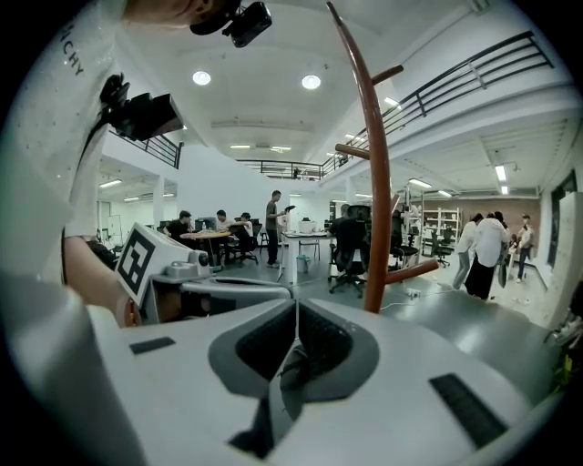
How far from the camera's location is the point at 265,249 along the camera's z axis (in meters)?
4.211

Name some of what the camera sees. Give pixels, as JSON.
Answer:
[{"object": "dark strap", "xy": [290, 369]}, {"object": "rack pole", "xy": [375, 181]}]

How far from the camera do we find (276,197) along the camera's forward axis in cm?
294.5

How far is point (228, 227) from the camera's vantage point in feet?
9.583

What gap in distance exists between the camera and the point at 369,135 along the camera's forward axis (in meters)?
0.186

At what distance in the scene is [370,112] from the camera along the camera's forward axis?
172mm

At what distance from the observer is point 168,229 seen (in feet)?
6.776
